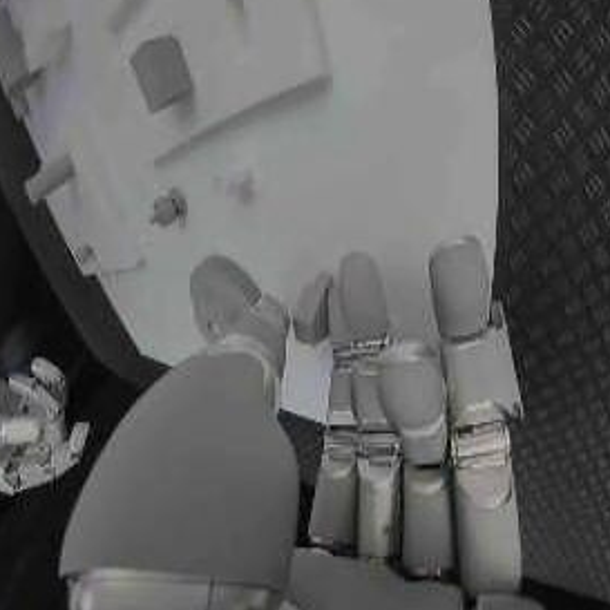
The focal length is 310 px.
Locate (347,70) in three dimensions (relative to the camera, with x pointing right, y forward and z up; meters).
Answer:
(0.014, 0.093, 0.065)

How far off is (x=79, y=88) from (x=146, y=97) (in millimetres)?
111

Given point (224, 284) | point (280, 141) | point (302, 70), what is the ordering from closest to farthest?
point (302, 70)
point (280, 141)
point (224, 284)

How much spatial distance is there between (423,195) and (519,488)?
6.26 inches

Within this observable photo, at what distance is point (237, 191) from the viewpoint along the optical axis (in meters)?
0.128

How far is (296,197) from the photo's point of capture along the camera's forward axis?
12.8 cm

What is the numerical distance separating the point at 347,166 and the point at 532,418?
12.9 centimetres

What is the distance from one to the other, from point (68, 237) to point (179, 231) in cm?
17.4

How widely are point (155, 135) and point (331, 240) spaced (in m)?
0.103

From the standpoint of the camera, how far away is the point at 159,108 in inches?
4.19

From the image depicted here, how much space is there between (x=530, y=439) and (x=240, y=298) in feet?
0.558

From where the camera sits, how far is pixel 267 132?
11.9cm

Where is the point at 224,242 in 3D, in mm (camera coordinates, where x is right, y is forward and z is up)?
(-45, 165, 29)

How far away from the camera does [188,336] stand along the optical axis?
251 mm

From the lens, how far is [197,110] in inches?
4.68

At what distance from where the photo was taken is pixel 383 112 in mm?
95

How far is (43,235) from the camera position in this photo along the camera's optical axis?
0.343 m

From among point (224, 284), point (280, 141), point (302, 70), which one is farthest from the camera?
point (224, 284)

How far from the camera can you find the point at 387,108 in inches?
3.68

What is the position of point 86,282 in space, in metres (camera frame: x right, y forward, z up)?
(-0.292, 0.342, 0.036)

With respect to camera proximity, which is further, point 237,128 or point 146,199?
point 146,199

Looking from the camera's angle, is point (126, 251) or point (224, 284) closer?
point (224, 284)

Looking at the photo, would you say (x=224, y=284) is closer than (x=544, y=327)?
No
